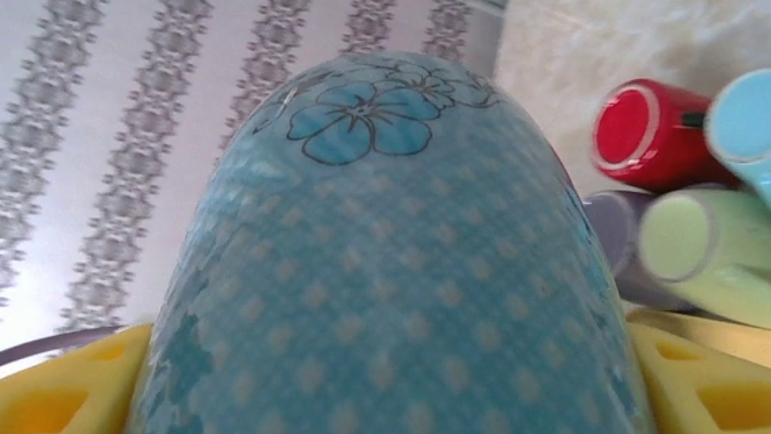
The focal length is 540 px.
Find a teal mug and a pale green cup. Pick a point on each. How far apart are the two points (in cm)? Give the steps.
Teal mug: at (756, 114), depth ~ 29.3 cm
Pale green cup: at (714, 246), depth ~ 29.7 cm
Offset across the image ~ 7.7 cm
Depth offset = 29.7 - 29.3 = 0.4 cm
Straight-line distance = sqrt(offset across the image**2 + depth offset**2) = sqrt(7.7**2 + 0.4**2) = 7.7 cm
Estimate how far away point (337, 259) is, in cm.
6.4
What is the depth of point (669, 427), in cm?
7.7
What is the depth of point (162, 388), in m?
0.063
